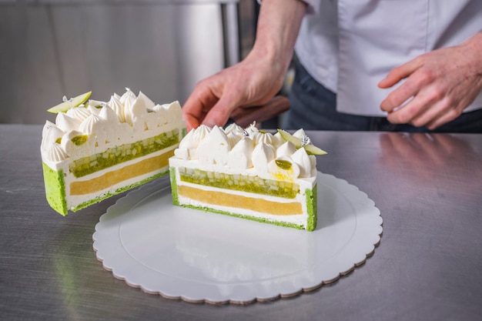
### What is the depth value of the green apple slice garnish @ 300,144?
0.891 meters

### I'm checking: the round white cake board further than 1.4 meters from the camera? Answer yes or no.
no

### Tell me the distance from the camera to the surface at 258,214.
0.904 meters

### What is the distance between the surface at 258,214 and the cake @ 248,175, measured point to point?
0.048 meters

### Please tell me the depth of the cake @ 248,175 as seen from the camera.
0.890 meters

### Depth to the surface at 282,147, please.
0.879 meters

